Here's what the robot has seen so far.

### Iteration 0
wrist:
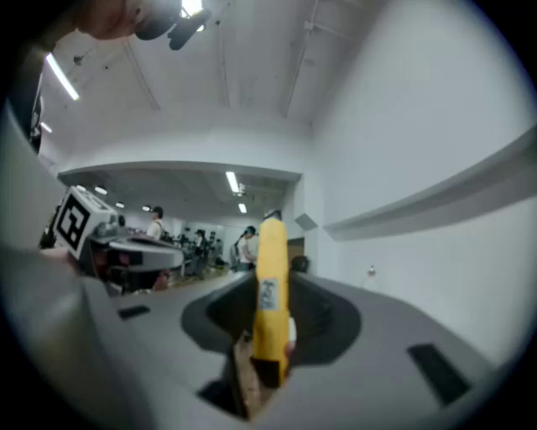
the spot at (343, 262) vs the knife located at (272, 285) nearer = knife located at (272, 285)
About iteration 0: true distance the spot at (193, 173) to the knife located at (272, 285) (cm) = 378.2

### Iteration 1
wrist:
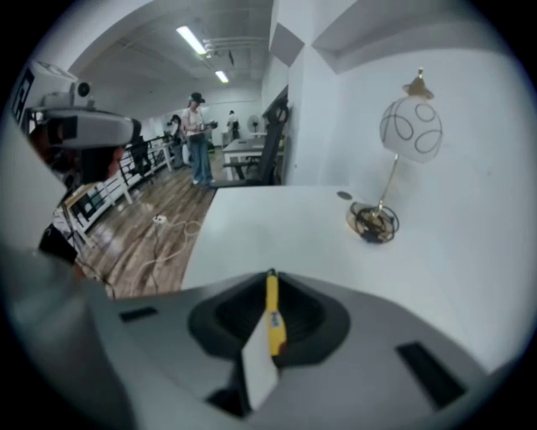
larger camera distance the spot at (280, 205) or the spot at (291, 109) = spot at (291, 109)
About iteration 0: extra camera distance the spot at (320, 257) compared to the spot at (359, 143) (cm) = 45.5
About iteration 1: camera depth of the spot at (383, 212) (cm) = 32.9
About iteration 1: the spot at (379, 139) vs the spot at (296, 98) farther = spot at (296, 98)
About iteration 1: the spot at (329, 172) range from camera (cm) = 72.4
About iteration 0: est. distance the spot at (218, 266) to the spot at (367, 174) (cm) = 582.7
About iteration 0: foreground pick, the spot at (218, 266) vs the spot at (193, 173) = spot at (193, 173)
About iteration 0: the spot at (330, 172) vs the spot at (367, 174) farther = spot at (330, 172)
